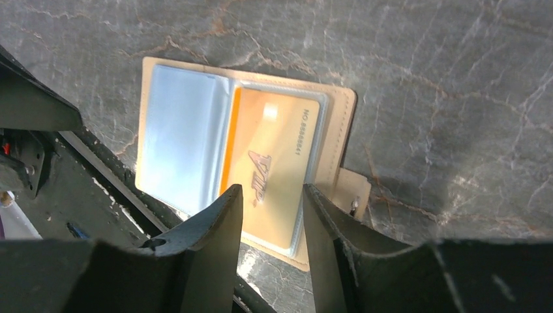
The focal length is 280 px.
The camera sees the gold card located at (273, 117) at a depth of 15.8 centimeters.
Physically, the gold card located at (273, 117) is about 8.5 centimeters in length.
